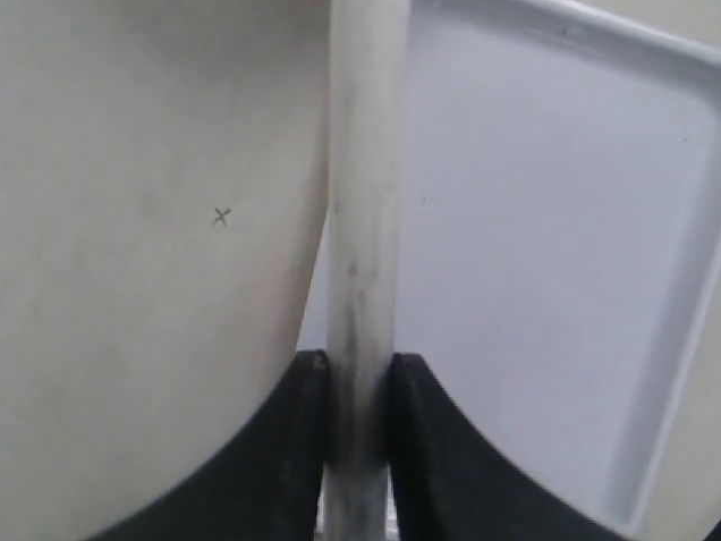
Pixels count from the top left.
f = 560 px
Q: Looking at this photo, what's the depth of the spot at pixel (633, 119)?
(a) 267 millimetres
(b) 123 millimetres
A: a
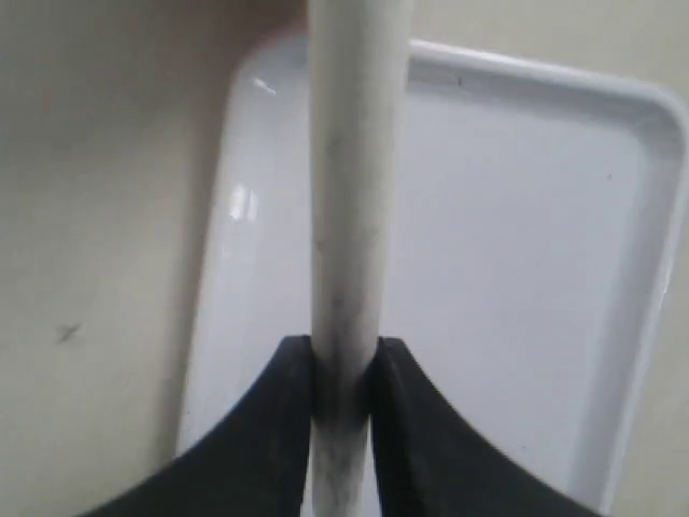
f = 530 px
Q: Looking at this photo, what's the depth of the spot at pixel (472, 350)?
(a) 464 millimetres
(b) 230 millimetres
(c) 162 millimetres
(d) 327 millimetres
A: b
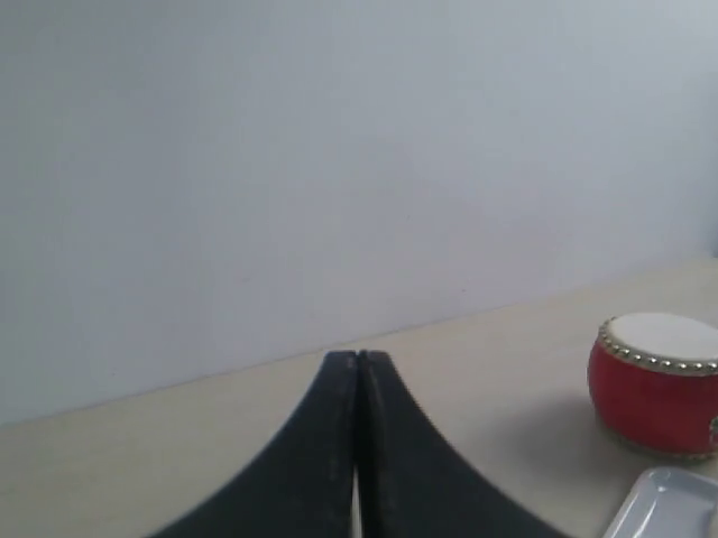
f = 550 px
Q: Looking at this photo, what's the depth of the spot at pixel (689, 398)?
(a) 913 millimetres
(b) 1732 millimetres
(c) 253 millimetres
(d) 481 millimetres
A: d
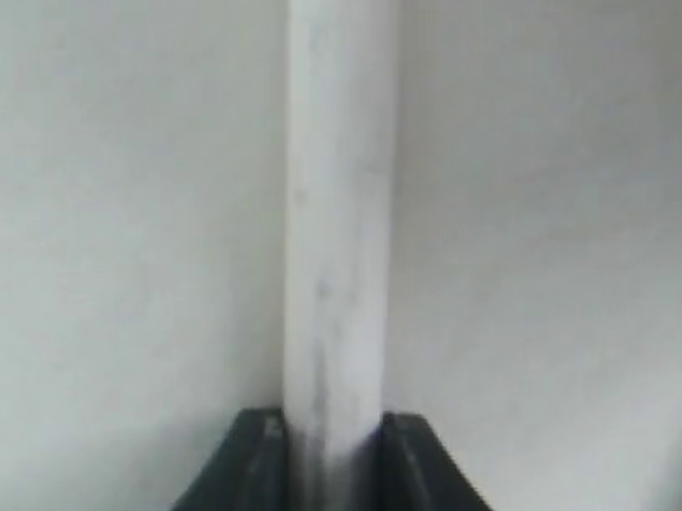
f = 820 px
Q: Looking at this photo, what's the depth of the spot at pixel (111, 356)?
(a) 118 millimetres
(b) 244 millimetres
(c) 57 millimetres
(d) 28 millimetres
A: a
